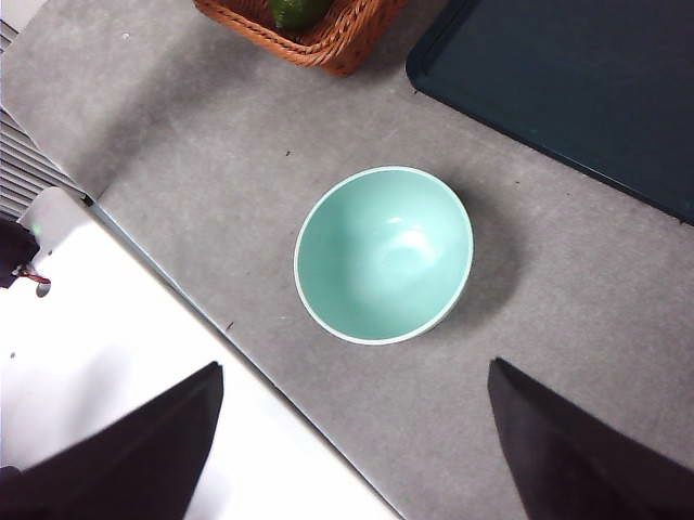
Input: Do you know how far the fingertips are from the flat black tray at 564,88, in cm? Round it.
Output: 32 cm
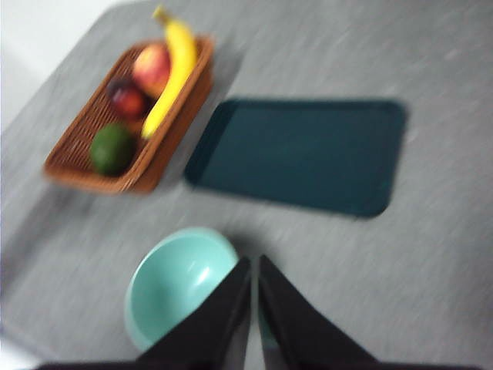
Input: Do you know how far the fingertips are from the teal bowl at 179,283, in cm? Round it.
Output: 28 cm
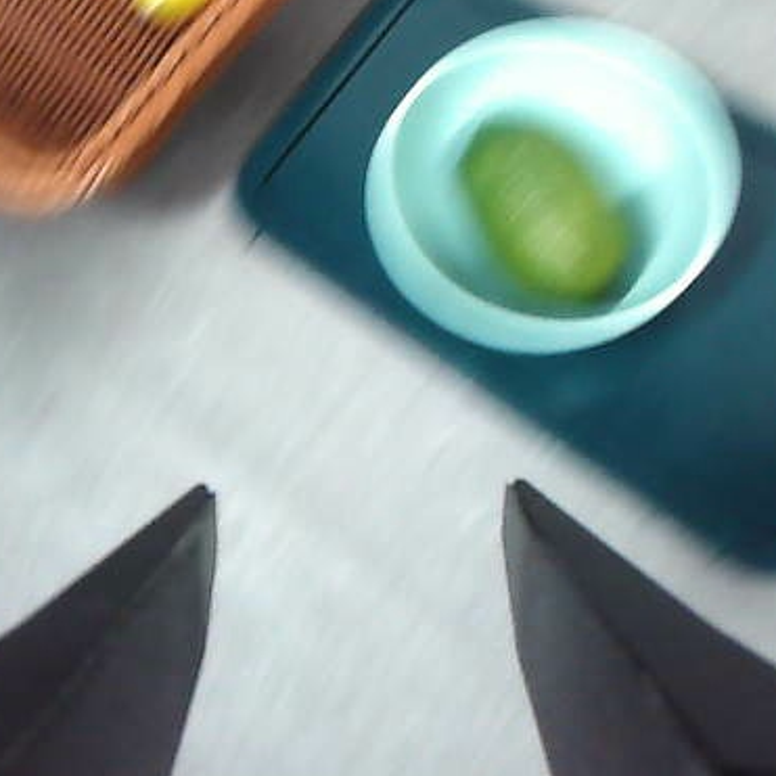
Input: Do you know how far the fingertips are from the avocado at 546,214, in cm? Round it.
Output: 22 cm
